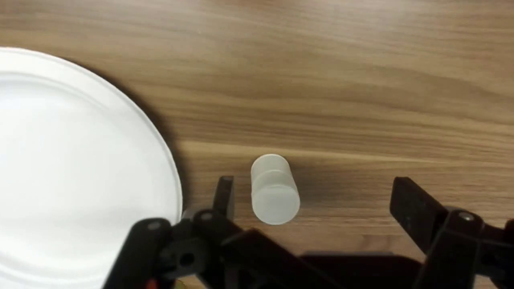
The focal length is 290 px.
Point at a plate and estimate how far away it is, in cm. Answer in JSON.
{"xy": [80, 161], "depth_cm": 23.8}
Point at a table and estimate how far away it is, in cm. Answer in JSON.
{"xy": [341, 100], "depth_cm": 22.7}
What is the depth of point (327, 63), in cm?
21.5
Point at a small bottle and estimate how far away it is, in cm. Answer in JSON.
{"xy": [274, 193], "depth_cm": 19.3}
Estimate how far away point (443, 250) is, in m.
0.089
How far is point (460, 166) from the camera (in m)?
0.250
